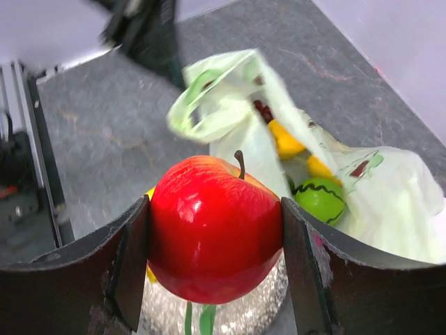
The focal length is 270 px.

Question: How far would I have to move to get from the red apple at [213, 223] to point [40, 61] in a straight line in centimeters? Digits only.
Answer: 80.0

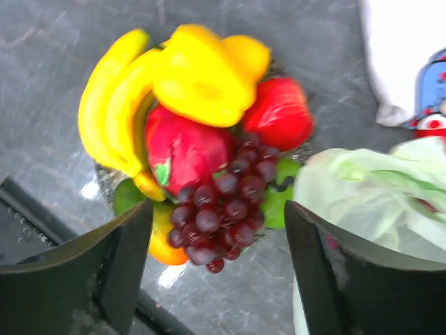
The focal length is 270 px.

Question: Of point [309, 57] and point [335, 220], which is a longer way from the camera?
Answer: point [309, 57]

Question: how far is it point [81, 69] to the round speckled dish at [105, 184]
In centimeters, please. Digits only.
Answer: 15.3

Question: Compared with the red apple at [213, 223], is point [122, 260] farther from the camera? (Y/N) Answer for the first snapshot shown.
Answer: N

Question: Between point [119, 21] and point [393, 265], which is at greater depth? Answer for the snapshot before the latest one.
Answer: point [119, 21]

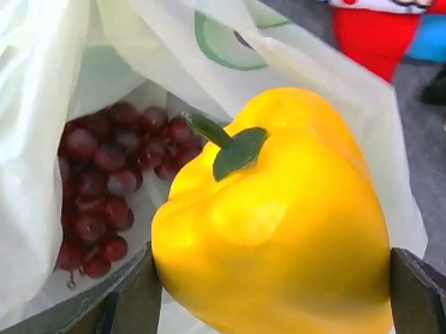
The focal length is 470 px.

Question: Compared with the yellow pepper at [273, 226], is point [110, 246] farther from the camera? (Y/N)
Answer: Y

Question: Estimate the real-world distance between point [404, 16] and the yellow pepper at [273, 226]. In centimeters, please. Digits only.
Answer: 31.2

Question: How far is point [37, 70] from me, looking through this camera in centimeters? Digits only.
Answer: 16.2

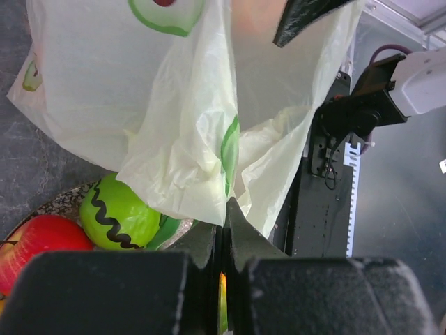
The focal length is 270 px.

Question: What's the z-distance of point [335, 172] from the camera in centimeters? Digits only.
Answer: 47.0

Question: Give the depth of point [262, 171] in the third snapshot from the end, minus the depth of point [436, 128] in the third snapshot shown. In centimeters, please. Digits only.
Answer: -17.4

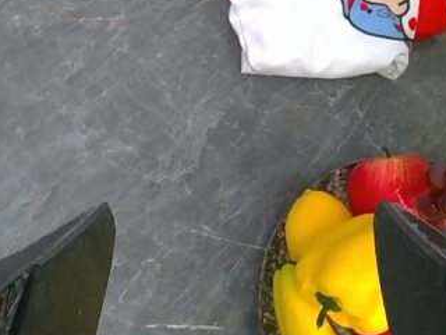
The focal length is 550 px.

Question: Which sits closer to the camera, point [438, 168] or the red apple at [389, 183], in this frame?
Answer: point [438, 168]

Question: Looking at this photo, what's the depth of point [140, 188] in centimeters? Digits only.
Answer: 52.2

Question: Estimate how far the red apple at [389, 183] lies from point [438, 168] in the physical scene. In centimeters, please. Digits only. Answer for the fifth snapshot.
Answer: 8.4

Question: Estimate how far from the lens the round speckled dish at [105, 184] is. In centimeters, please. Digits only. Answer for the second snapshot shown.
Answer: 34.6

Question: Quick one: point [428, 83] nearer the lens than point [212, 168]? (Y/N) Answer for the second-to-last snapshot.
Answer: N

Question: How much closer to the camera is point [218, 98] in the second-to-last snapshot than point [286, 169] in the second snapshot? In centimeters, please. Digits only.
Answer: 15.9

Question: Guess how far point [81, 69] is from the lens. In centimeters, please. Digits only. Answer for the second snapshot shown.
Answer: 35.2

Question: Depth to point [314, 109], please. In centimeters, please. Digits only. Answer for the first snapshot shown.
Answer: 56.4

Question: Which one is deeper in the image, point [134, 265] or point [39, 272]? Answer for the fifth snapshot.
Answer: point [134, 265]

